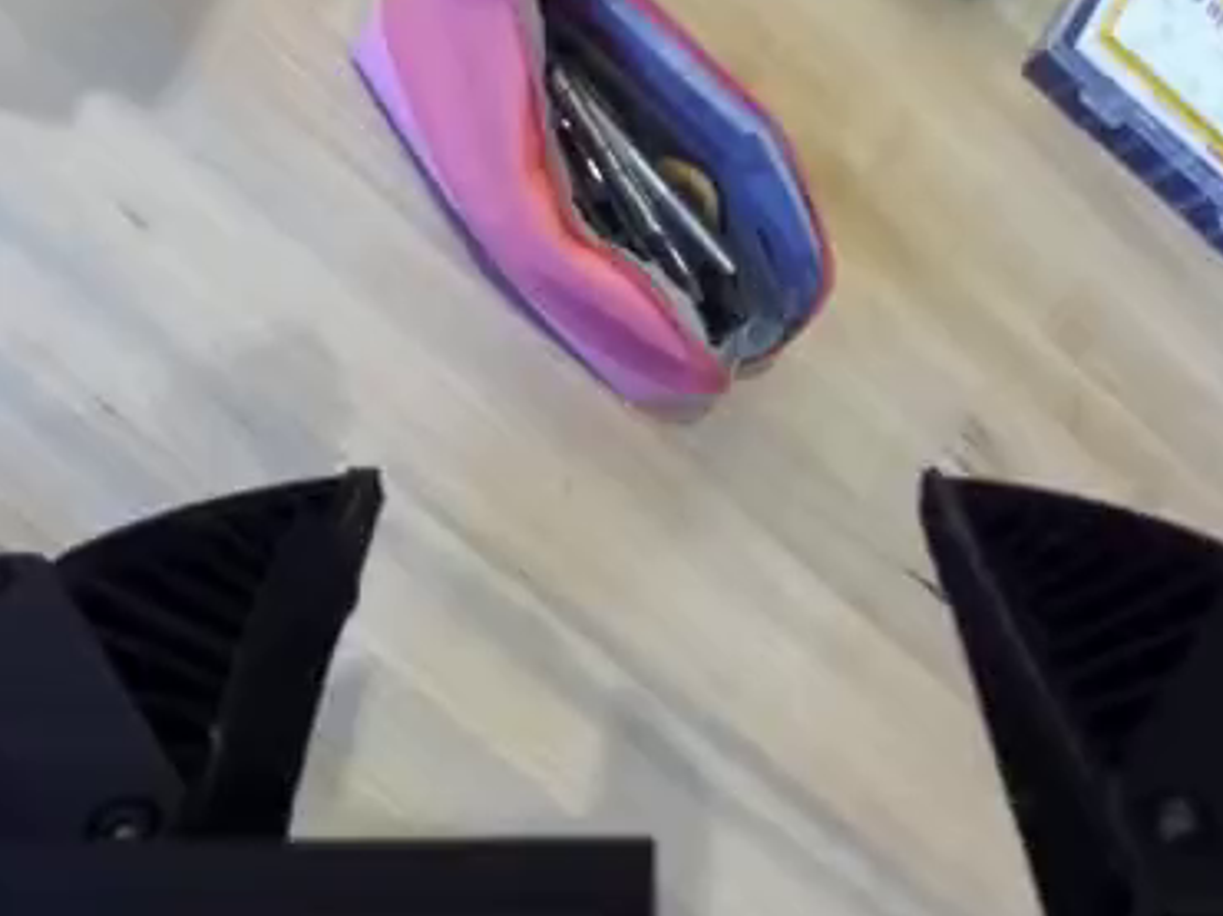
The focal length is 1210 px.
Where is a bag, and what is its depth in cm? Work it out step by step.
Pixel: (599, 153)
Opposite edges: (482, 259), (695, 46)
Size in pixels = √((695 - 482)² + (259 - 46)²) = 301 px
Actual size ≈ 12.3 cm
Distance = focal length · actual size / size in pixels = 1210 · 12.3 / 301 = 49.4 cm
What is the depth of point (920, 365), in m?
0.588
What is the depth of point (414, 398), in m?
0.499
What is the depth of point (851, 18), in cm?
62.0
